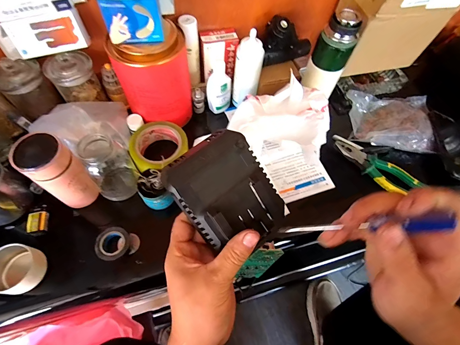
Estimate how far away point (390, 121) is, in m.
0.516
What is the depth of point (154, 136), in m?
0.462
